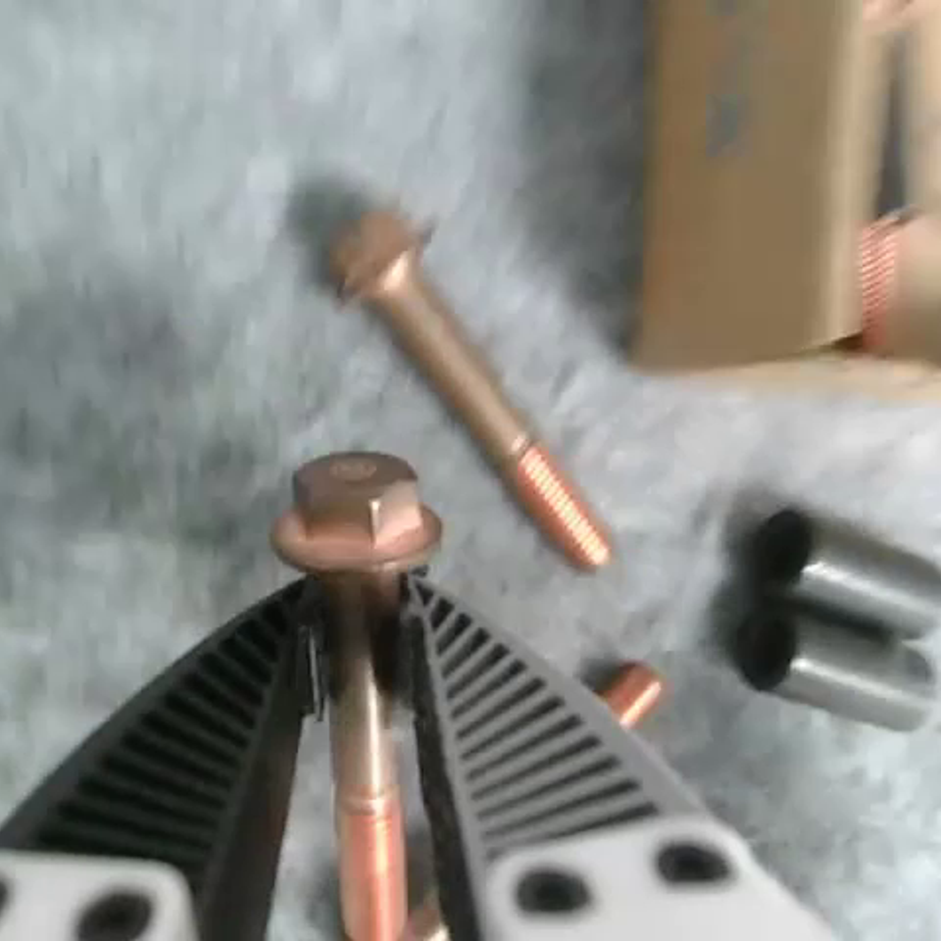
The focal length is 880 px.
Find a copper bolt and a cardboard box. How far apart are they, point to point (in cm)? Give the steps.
Copper bolt: at (377, 255), depth ≈ 14.6 cm
Cardboard box: at (765, 259), depth ≈ 13.5 cm
Gap across the image ≈ 5.9 cm
Depth gap = 14.6 − 13.5 = 1.1 cm
Straight-line distance = √(gap across the image² + depth gap²) = √(5.9² + 1.1²) = 6.0 cm
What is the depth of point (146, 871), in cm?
7.2
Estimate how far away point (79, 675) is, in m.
0.145
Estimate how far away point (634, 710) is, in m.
0.165
